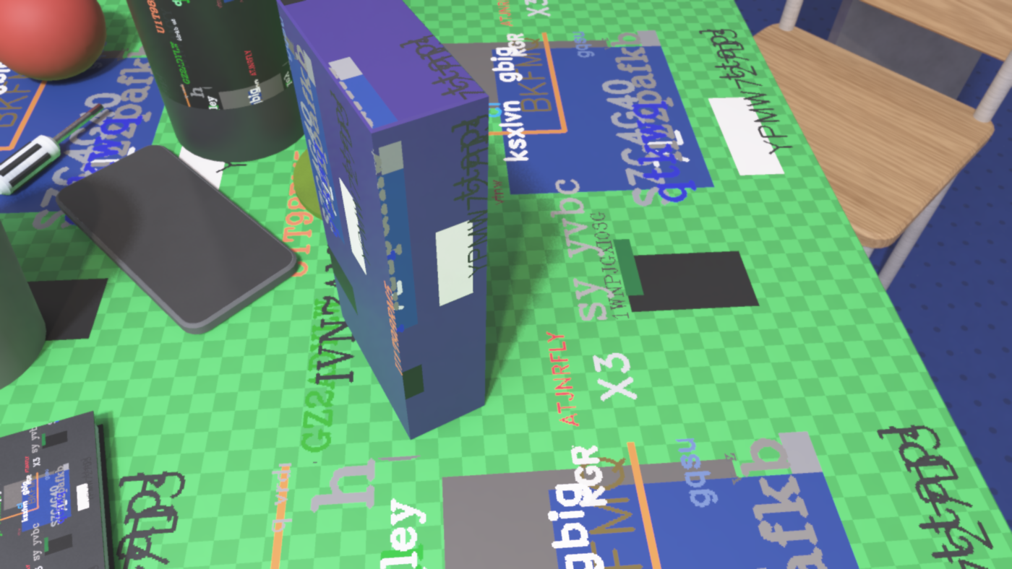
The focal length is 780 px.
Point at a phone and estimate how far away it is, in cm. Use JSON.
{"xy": [177, 237], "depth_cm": 43.1}
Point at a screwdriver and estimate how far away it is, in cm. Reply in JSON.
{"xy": [37, 156], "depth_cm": 46.4}
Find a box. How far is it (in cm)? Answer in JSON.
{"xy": [398, 196], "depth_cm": 25.0}
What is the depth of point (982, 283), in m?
1.70
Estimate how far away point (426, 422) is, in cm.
35.8
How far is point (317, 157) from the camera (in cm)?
31.1
